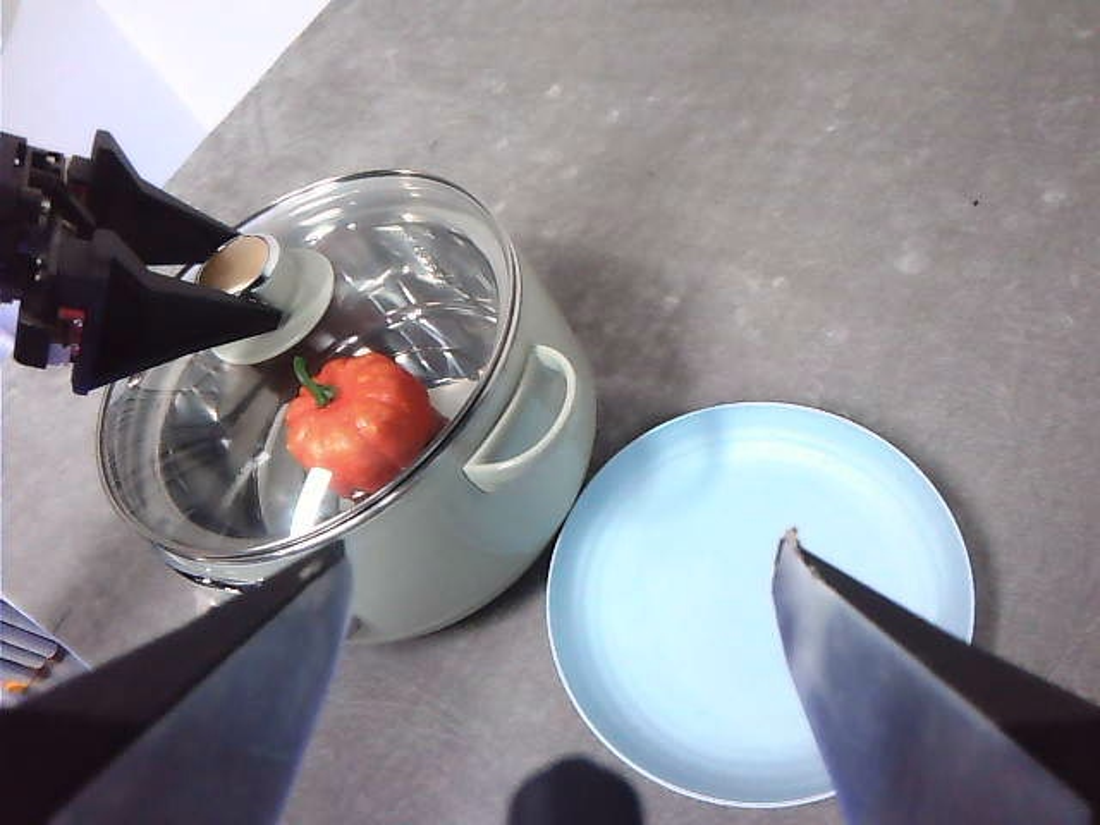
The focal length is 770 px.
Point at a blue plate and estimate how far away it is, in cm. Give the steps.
Location: (666, 645)
Edge pixels: (612, 748), (884, 442)
Span in the image = √((884 - 612)² + (748 - 442)²) = 409 px
Physical span ≈ 19.7 cm
Depth = focal length · physical span / span in the image = 770 · 19.7 / 409 = 37.1 cm
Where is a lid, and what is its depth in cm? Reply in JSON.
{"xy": [200, 471], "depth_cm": 42.3}
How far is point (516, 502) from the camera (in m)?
0.38
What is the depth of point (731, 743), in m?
0.35
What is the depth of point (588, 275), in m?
0.55
